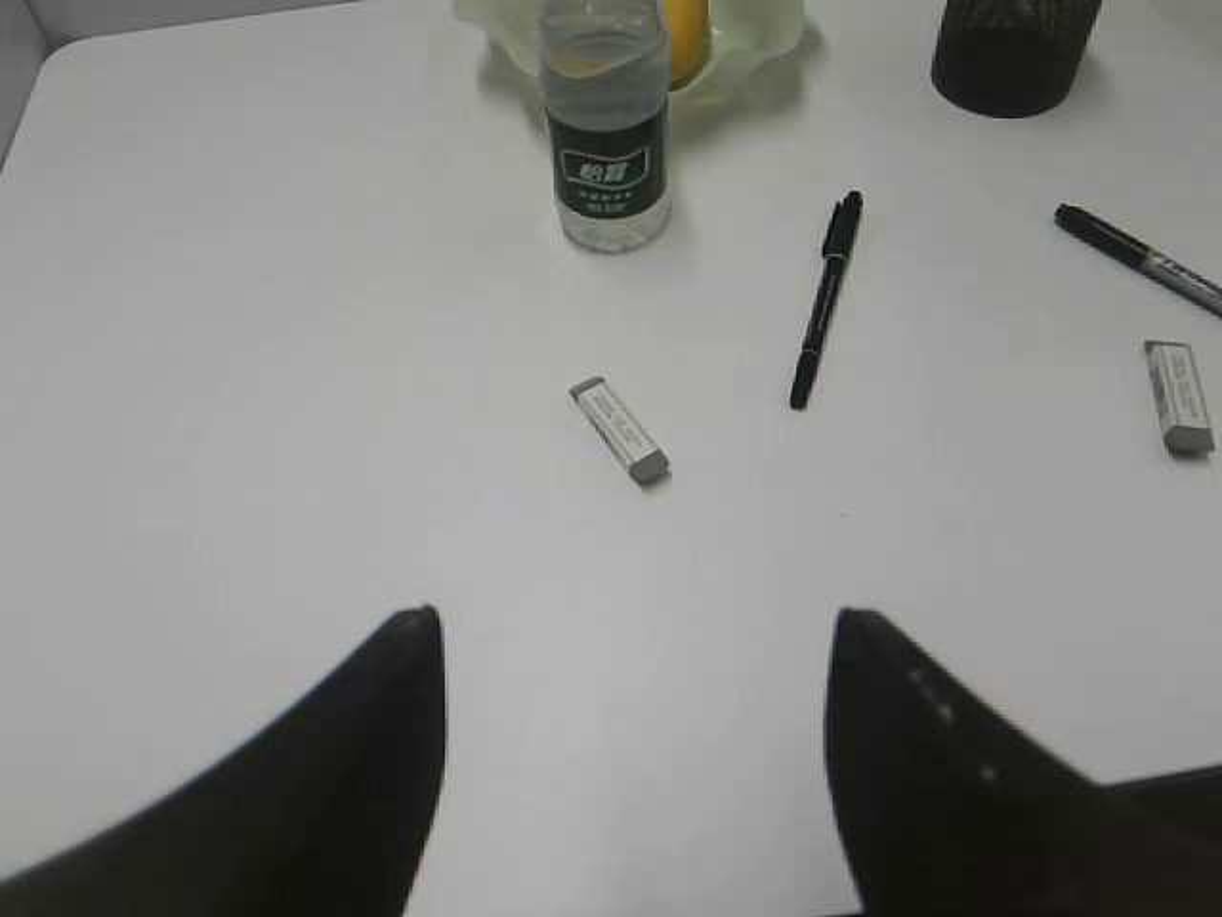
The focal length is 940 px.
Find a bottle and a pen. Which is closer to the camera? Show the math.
Bottle: at (604, 46), depth ≈ 40.5 cm
Pen: at (842, 230), depth ≈ 47.3 cm
Compare the depths: 40.5 < 47.3
Closer to the camera: bottle
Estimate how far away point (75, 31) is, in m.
0.632
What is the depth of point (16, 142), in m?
0.573
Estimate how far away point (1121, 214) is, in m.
0.480
